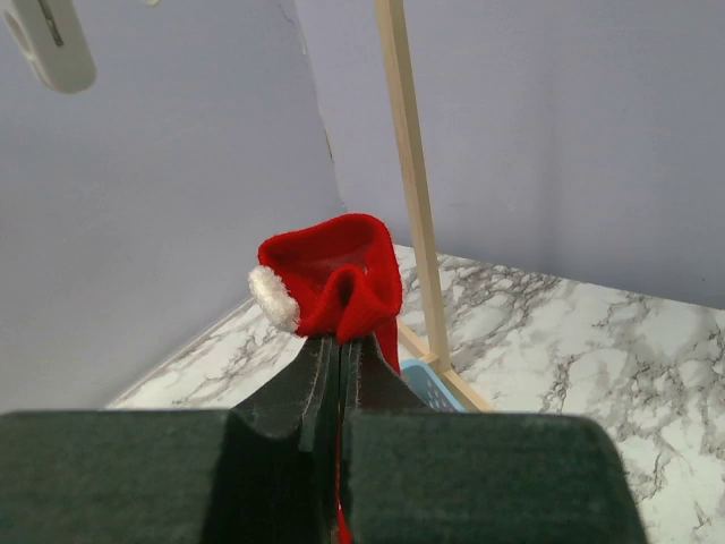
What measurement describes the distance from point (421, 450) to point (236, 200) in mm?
742

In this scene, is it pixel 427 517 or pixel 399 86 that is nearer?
pixel 427 517

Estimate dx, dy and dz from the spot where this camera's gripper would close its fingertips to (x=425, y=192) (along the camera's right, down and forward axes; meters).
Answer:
(0.062, -0.098, 0.263)

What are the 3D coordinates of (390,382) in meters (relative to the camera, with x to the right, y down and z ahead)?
(0.005, 0.022, 0.092)

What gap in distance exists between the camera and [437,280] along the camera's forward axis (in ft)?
1.55

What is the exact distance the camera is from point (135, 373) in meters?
0.66

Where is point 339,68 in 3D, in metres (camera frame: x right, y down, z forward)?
(-0.046, -0.356, 0.753)

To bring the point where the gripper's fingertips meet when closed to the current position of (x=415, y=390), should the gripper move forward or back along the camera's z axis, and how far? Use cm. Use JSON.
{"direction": "forward", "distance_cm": 31.2}

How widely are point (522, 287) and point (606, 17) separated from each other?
0.35m

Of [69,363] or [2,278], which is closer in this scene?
[2,278]

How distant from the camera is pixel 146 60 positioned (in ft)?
1.89

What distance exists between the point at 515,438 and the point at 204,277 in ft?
2.40

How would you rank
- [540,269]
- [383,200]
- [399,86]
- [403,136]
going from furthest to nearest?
1. [383,200]
2. [540,269]
3. [403,136]
4. [399,86]

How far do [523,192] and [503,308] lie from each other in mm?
185

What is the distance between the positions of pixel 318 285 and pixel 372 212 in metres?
0.77

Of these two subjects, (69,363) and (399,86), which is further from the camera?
(69,363)

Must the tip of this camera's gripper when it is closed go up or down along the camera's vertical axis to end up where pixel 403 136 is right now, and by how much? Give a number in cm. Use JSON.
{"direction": "up", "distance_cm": 14.4}

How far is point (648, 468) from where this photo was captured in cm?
40.0

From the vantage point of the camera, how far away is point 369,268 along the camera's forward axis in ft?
0.44

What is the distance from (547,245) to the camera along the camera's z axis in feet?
2.28

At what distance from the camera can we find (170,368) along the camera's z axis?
2.173 ft

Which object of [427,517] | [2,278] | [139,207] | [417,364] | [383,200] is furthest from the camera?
[383,200]

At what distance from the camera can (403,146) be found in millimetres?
399

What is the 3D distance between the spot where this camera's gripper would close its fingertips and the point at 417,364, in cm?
31.4

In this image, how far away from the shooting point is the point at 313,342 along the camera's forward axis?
0.392 ft

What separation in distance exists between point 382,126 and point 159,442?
0.78 m

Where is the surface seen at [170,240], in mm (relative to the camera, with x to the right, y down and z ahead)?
(-290, -54, 655)
